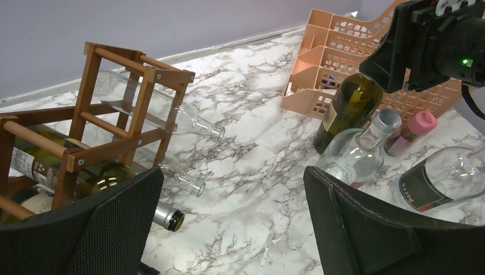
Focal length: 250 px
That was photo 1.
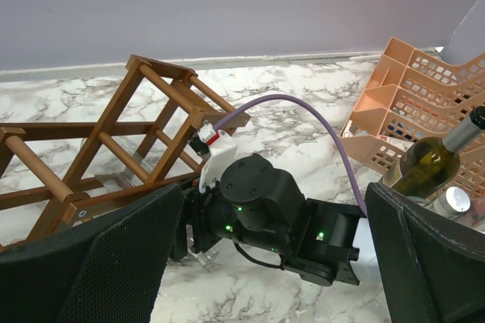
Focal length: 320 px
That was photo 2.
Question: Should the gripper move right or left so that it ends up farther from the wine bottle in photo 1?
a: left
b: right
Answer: a: left

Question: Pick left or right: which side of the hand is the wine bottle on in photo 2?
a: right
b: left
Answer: a: right

